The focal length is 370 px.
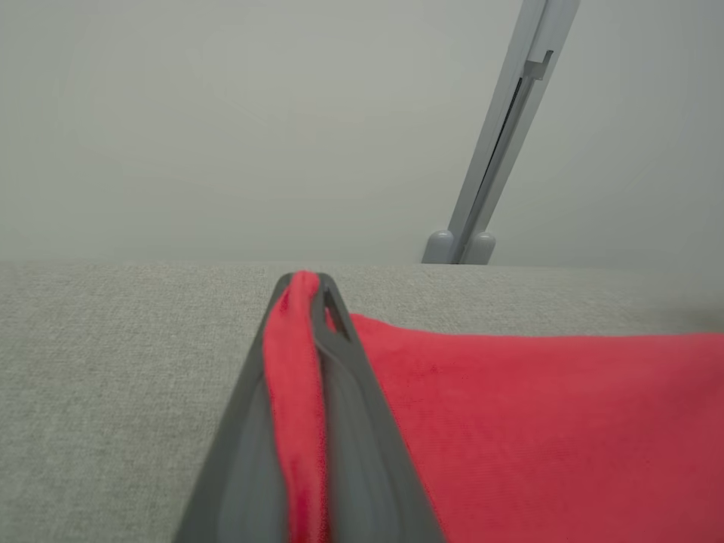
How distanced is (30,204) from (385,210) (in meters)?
0.520

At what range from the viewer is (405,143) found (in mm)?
497

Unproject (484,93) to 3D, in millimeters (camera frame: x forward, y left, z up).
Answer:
(474, -152, 223)

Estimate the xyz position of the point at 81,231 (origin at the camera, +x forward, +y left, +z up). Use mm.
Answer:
(505, 424, 59)

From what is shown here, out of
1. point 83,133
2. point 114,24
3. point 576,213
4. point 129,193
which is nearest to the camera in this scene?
point 114,24

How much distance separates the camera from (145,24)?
366 millimetres

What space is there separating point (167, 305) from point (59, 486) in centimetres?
10.6

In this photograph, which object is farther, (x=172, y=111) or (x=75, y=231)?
(x=75, y=231)

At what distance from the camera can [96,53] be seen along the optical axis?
1.222ft

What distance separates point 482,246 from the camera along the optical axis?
0.625 m

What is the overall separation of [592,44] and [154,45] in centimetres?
51.7

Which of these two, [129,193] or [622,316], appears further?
[129,193]

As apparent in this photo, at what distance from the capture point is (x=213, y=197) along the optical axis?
501mm

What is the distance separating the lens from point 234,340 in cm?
19.4

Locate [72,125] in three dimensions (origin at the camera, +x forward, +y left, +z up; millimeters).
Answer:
(414, 365, 186)

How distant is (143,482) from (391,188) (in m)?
0.467

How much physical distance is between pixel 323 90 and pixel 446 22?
0.156 meters

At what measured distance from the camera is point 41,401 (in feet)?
0.475

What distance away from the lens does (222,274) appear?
248 mm

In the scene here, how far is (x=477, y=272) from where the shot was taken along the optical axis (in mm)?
304

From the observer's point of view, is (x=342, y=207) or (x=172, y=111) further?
(x=342, y=207)

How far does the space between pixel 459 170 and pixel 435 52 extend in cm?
15.9

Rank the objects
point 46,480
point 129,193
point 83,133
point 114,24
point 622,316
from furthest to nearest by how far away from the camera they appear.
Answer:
point 129,193 > point 83,133 > point 114,24 > point 622,316 > point 46,480
